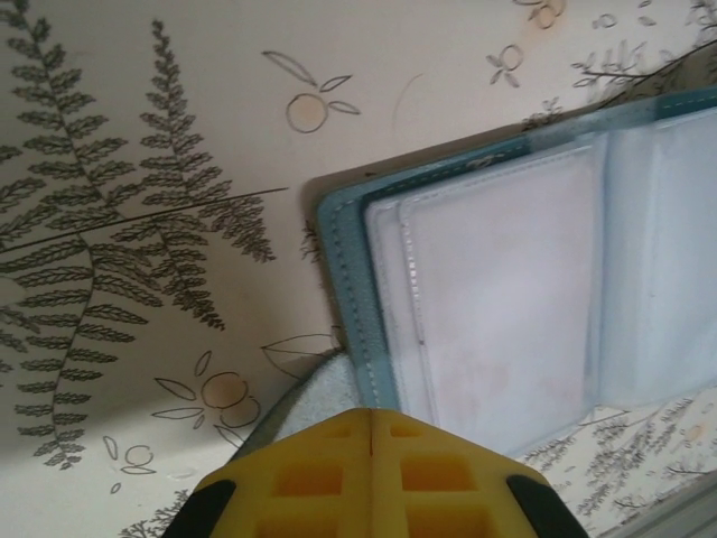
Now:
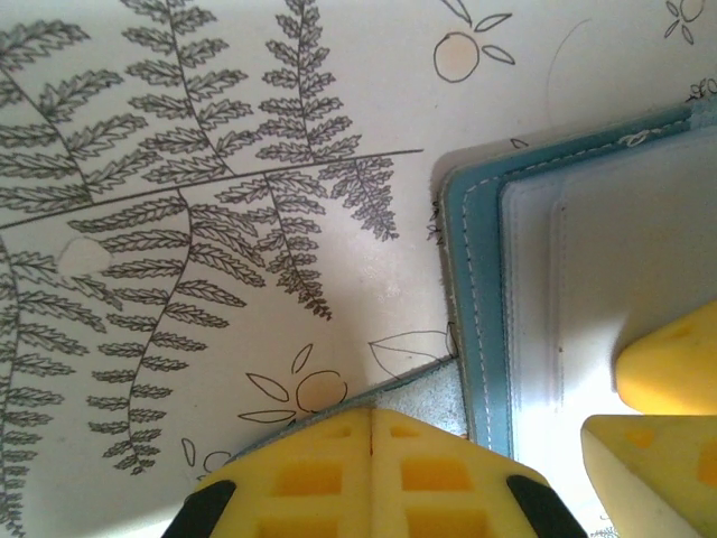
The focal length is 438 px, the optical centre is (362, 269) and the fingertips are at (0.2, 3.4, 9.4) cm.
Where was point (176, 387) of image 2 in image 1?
[93, 393]
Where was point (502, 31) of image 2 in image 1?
[345, 90]
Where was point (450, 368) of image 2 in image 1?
[341, 358]
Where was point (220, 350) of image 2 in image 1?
[129, 360]
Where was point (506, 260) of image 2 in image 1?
[376, 265]
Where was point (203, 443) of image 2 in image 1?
[122, 439]
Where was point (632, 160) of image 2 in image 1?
[478, 180]
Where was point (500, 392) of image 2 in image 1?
[385, 376]
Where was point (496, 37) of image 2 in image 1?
[340, 94]
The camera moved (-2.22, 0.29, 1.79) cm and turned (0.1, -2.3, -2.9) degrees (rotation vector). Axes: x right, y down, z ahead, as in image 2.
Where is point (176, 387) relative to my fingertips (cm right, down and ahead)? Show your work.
In image 1: (93, 393)
Lens distortion: small
Without the rotation = (93, 393) rotated by (-0.1, 2.3, 2.9) degrees = (111, 378)
Parallax in x = 111 − 176 = -65 px
Pixels from centre = 111 − 362 = -251 px
Depth = (focal length × move right − pixels from centre × move ahead) / parallax = (438 × (-2.22) − (-251) × 1.79) / (-65) = (-972.36 − (-449.29)) / (-65) = -523.07 / (-65) = 8.0 cm
Right of the camera = (x − centre x) × depth / focal length = (176 − 362) × 8.0 / 438 = -3.4 cm
Down from the camera = (y − centre y) × depth / focal length = (387 − 269) × 8.0 / 438 = 2.2 cm
Offset = (right, down, depth) − fingertips = (-3.4, 2.2, 8.0) − (0.2, 3.4, 9.4) = (-3.6, -1.2, -1.4) cm
Between the fingers? maybe
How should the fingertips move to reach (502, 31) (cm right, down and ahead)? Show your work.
In image 1: (345, 90)
Lens distortion: small
Without the rotation = (345, 90) rotated by (-0.1, 2.3, 2.9) degrees = (372, 91)
Parallax in x = 372 − 502 = -130 px
Pixels from centre = 372 − 362 = 10 px
Depth = (focal length × move right − pixels from centre × move ahead) / parallax = (438 × (-2.22) − 10 × 1.79) / (-130) = (-972.36 − 17.9) / (-130) = -990.26 / (-130) = 7.6 cm
Right of the camera = (x − centre x) × depth / focal length = (502 − 362) × 7.6 / 438 = 2.4 cm
Down from the camera = (y − centre y) × depth / focal length = (31 − 269) × 7.6 / 438 = -4.1 cm
Offset = (right, down, depth) − fingertips = (2.4, -4.1, 7.6) − (0.2, 3.4, 9.4) = (2.2, -7.5, -1.8) cm
Between the fingers? no
